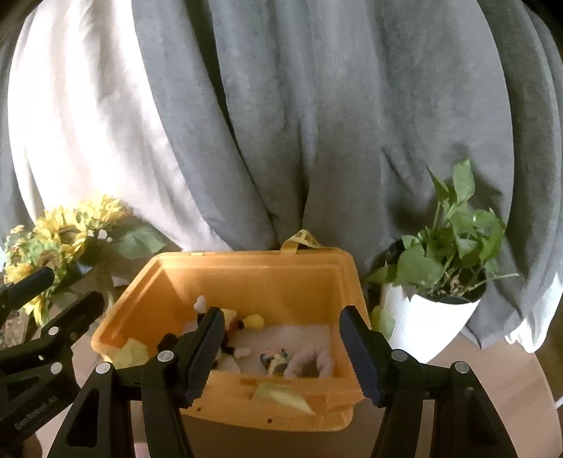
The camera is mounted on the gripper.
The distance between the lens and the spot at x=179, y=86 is 23.7 cm.
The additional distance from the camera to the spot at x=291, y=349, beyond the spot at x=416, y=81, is 8.6 cm.
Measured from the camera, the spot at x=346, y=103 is 21.5 cm away.
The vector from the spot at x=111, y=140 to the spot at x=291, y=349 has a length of 42.5 cm.
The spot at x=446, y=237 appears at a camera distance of 20.8 cm.
